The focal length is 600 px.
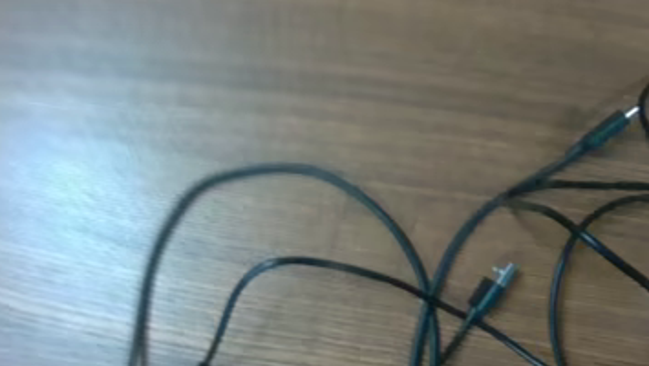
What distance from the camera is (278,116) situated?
324 mm

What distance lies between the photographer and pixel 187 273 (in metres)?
0.31

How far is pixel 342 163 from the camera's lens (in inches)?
12.44

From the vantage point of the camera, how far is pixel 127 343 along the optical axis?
0.991 ft

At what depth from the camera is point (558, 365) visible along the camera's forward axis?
0.936 ft

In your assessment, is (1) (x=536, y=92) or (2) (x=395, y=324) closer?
(2) (x=395, y=324)

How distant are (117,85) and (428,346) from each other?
218mm

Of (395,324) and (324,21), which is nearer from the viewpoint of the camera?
(395,324)

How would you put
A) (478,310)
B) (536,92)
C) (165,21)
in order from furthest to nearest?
(165,21)
(536,92)
(478,310)

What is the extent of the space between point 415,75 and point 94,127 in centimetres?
17.7

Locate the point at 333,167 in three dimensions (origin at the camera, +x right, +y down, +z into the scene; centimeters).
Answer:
(0.5, -0.8, 31.6)

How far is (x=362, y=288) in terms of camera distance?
30.1 cm

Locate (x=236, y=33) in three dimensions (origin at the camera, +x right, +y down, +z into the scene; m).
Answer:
(-0.048, -0.083, 0.337)

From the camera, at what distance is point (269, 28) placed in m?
0.34

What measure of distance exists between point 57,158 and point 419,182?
0.19 metres

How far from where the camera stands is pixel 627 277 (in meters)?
0.29

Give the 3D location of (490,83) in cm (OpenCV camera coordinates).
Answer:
(9.1, -5.4, 32.1)

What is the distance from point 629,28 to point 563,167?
0.09 m

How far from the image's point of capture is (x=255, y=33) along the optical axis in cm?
33.6

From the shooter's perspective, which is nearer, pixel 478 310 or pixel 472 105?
pixel 478 310

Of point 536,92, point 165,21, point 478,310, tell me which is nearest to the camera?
point 478,310

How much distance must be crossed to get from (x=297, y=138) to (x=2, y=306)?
173 millimetres

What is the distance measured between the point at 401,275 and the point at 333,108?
0.10 m
